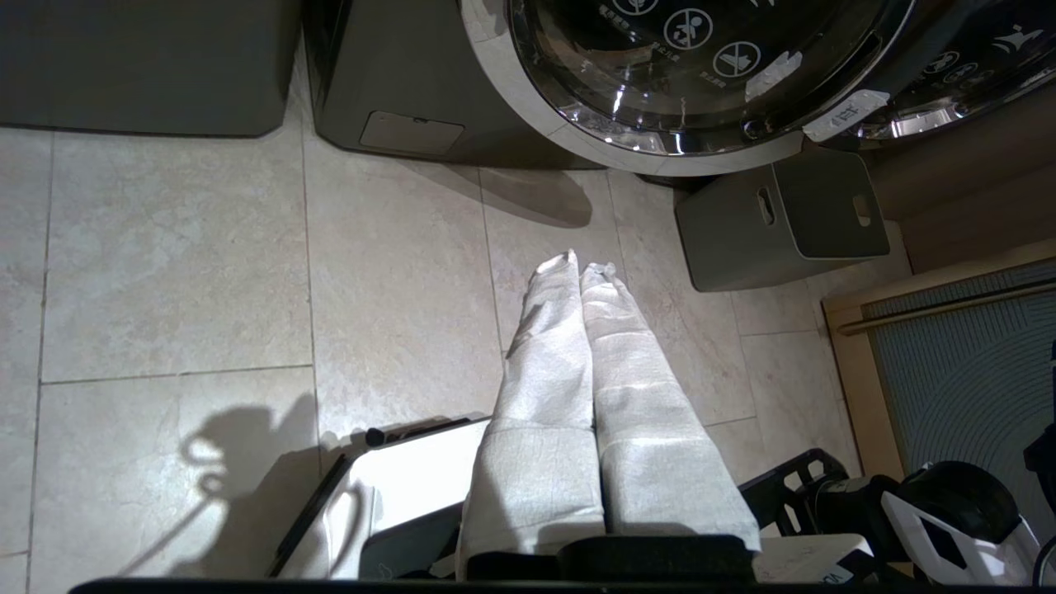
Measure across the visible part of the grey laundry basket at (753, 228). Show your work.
Physical span ≈ 47.9 cm
Opposite edges: (684, 248), (874, 195)
Apparent span = √((874 − 684)² + (248 − 195)²) = 197 px
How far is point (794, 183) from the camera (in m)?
1.40
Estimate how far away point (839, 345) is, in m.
1.53
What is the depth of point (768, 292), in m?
1.48
